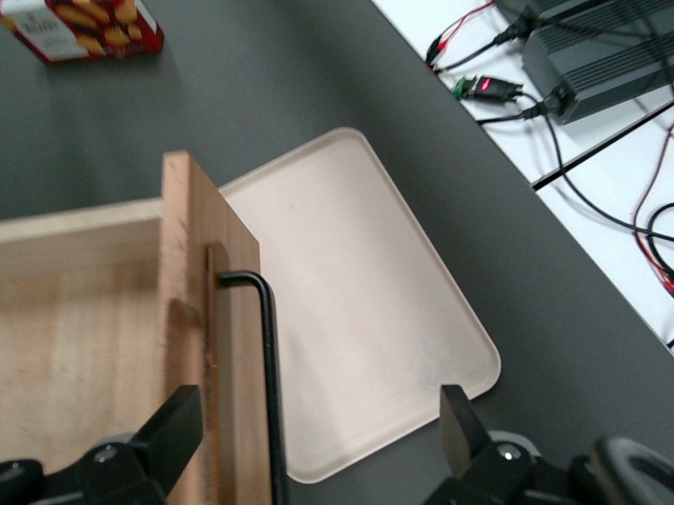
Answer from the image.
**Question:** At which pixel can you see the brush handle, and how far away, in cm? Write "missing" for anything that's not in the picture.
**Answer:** missing

**Question:** is the spot at pixel (473, 284) more distant from the lens than the spot at pixel (239, 44)
Reply YES or NO.
**Answer:** NO

**Question:** Where in the image can you see a handle? Write "missing" for anything that's not in the picture.
**Answer:** (269, 379)

